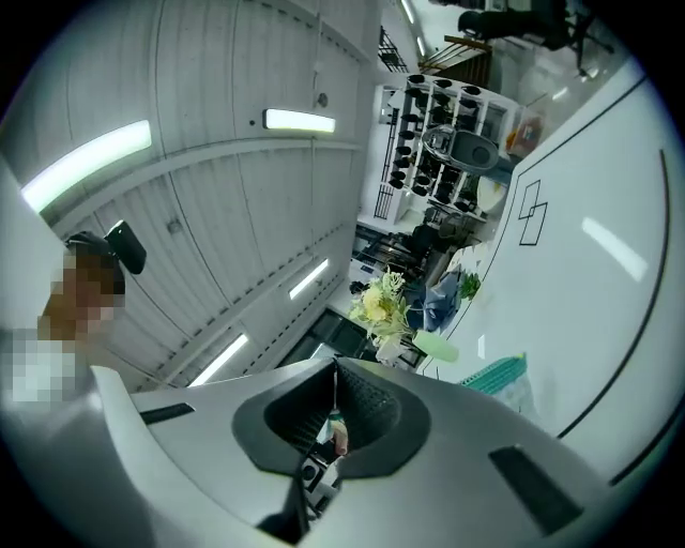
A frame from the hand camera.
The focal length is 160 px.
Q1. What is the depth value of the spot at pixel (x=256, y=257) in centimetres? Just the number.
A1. 215

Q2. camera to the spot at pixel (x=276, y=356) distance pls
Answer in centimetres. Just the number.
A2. 354

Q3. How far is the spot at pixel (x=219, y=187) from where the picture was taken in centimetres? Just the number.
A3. 130

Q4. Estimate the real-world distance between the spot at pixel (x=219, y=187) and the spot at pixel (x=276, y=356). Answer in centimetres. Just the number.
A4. 361

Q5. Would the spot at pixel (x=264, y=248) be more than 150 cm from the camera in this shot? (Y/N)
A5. Y

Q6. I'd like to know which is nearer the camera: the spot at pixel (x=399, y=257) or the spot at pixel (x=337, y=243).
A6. spot at pixel (x=337, y=243)

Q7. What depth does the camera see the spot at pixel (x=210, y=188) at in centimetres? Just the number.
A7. 122

